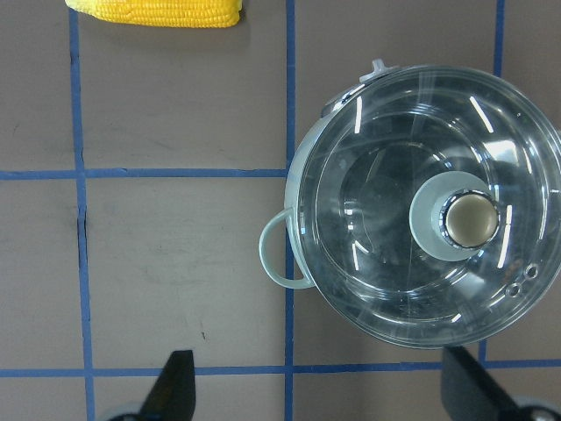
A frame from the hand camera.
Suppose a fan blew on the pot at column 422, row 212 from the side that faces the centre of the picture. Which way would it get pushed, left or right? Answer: Right.
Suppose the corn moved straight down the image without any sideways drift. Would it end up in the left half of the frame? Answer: Yes.
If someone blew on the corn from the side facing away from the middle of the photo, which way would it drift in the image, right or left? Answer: Right.
